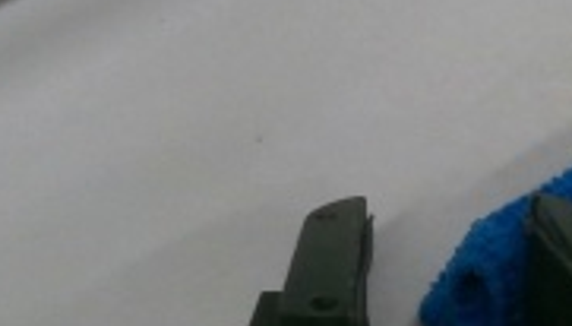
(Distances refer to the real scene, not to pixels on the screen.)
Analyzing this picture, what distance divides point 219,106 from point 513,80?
0.06 meters

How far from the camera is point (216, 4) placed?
0.14 m

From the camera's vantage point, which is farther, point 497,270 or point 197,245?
point 197,245

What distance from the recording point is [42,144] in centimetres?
12.7

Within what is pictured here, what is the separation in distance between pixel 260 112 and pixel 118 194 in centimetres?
2.9

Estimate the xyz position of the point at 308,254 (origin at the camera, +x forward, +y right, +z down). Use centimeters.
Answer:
(8.5, 0.3, 1.1)

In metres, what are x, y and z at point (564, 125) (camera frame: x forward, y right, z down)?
(0.127, 0.054, -0.007)

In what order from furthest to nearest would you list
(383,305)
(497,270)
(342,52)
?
(342,52), (383,305), (497,270)

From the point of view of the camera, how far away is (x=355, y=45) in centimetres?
13.5

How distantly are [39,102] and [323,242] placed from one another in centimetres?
6.8

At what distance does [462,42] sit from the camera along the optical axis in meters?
0.14

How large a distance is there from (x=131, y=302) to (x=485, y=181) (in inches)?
2.56

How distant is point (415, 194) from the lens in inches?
4.79

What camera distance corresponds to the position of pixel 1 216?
121 millimetres

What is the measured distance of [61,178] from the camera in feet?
0.41

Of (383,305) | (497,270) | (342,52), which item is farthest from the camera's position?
(342,52)

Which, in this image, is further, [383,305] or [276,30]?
[276,30]

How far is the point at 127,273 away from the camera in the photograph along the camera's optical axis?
11.7cm

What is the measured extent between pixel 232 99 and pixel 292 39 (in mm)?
17

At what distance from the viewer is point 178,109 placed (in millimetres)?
130

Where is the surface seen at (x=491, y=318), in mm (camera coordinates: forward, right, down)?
(88, 27, 21)

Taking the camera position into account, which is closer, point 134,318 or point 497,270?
point 497,270

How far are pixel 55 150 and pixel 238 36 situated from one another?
0.130ft
